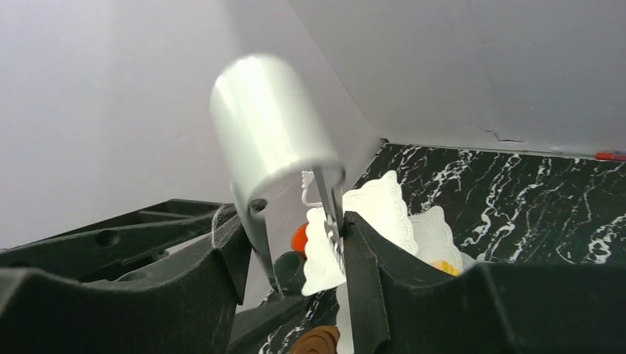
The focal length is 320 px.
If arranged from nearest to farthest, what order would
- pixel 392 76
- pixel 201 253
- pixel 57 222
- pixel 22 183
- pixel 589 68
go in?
pixel 201 253 < pixel 589 68 < pixel 22 183 < pixel 57 222 < pixel 392 76

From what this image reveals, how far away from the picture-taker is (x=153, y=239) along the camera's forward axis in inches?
6.27

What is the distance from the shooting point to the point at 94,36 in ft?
1.961

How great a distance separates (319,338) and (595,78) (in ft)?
2.094

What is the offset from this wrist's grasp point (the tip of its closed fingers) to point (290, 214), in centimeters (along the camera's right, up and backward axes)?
(-5.6, -7.7, -74.2)

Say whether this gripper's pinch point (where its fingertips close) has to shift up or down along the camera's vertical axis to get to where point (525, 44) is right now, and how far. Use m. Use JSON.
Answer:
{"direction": "up", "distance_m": 0.246}

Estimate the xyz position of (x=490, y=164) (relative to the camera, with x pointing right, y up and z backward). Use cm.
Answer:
(38.5, 3.5, -69.2)

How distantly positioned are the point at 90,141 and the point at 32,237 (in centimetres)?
20.5

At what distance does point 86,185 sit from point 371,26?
682 millimetres

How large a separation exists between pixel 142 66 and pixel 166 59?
0.167ft

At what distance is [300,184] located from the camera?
89.6 centimetres

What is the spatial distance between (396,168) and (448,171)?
0.497ft

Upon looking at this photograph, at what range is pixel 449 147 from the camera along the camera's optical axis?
0.804 metres

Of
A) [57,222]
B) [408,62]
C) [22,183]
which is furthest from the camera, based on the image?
[408,62]

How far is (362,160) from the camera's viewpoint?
1012 mm

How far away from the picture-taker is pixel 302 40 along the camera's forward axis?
2.744ft

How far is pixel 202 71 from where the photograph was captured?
0.713m

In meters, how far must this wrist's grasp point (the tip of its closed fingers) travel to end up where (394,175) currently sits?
0.303

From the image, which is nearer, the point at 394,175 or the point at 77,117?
the point at 394,175

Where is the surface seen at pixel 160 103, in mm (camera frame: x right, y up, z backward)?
(-325, 163, -676)

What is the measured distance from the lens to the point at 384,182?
43.5 cm

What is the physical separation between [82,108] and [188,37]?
0.840ft

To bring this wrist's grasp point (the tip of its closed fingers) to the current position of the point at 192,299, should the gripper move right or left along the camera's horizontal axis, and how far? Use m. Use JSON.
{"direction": "left", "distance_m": 0.020}

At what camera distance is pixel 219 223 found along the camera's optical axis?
0.169 meters

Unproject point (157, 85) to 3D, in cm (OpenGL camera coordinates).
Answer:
(-32.8, 20.0, -66.9)

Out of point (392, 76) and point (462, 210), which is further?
point (392, 76)

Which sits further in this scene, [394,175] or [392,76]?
[392,76]
